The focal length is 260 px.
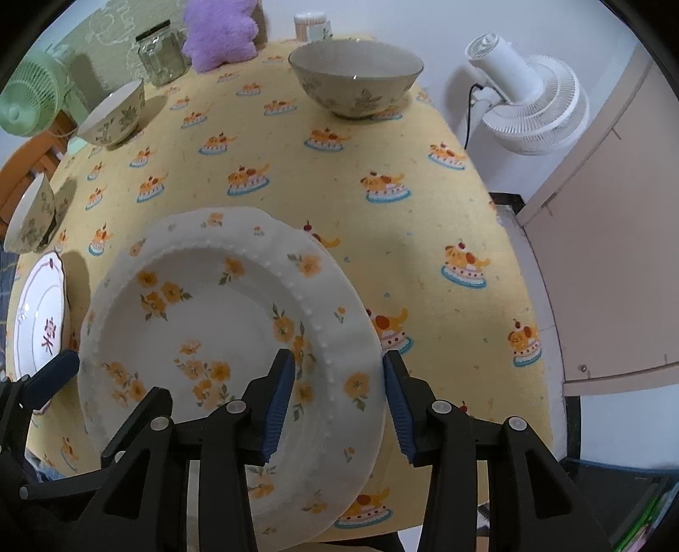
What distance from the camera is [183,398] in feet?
0.438

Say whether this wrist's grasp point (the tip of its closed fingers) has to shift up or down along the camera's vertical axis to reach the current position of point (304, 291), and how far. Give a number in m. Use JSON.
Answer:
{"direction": "up", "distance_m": 0.036}

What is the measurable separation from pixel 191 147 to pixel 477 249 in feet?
0.977

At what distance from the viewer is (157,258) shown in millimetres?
135

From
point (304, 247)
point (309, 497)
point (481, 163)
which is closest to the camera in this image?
point (309, 497)

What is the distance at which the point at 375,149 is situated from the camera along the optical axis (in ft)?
0.694

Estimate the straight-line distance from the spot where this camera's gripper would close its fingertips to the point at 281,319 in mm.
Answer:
38

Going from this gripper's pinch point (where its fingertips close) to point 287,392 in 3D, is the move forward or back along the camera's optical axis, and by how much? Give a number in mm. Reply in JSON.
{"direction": "back", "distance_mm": 30}

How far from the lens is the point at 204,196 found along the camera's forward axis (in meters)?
0.196

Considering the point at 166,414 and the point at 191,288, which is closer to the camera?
the point at 166,414

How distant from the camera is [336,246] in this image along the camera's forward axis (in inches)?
7.05

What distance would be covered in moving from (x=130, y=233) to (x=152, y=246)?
9.8 centimetres

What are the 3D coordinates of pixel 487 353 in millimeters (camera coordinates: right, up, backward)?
(103, -43, -155)

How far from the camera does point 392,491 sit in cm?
12.6

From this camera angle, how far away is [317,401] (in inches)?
4.61

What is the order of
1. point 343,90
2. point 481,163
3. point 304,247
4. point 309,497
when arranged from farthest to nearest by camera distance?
point 481,163
point 343,90
point 304,247
point 309,497

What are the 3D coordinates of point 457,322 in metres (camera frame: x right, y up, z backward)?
(0.080, -0.021, -0.162)

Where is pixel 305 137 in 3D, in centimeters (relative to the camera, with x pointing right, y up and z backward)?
(-3.0, 14.6, -21.7)

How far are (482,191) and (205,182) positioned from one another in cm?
25.2

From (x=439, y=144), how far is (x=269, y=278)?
0.703 ft

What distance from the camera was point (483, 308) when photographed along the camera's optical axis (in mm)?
165

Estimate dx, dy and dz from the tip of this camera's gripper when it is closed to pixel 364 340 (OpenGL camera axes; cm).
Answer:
(1.1, 1.4, 1.1)

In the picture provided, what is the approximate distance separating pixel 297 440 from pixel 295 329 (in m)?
0.060

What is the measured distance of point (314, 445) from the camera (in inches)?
4.25

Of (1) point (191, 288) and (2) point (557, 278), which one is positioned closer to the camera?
(1) point (191, 288)

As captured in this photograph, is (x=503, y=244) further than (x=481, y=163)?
No

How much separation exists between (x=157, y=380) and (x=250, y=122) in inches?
10.22
